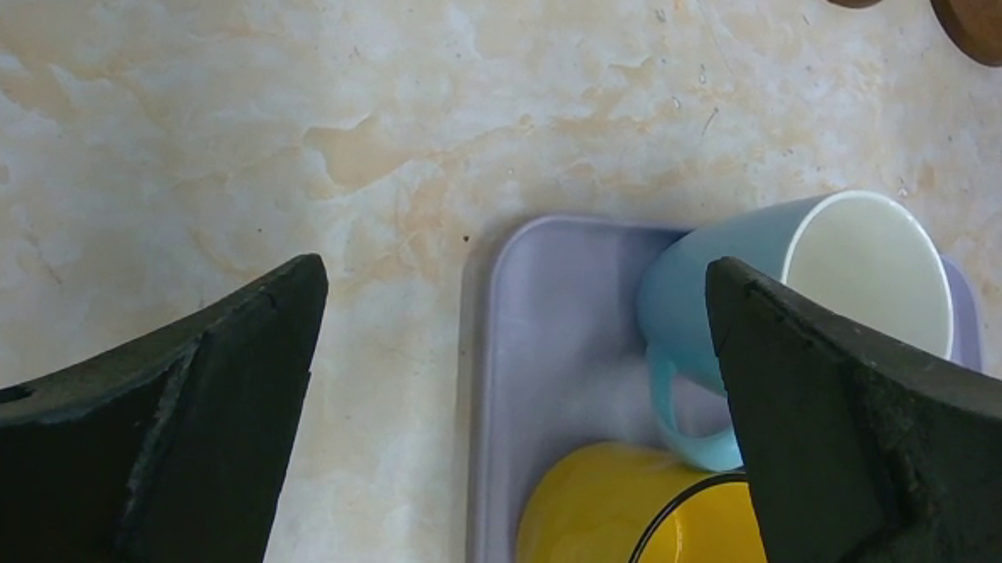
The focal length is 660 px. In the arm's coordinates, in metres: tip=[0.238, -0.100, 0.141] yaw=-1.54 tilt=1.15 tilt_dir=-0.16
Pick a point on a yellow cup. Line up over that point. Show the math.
Yellow cup: pixel (622, 518)
Going straight down, the gripper lands at: (398, 310)
Gap right in the image: about 0.060 m
Gap up in the image: about -0.069 m
Image right, in the arm's axes = (cos(yaw), sin(yaw)) = (cos(-1.54), sin(-1.54)) = (0.031, -1.000)
Image up, in the arm's axes = (-sin(yaw), cos(yaw)) = (1.000, 0.031)
Move = gap right * image right + gap up * image up = 0.060 * (0.031, -1.000) + (-0.069) * (1.000, 0.031) = (-0.067, -0.062) m
Target = tip + move = (0.238, -0.100) + (-0.067, -0.062) = (0.171, -0.162) m
Length of the move = sqrt((-0.067)^2 + (-0.062)^2) = 0.091 m
Lined up already (within 0.02 m)? 0.091 >= 0.02, so no
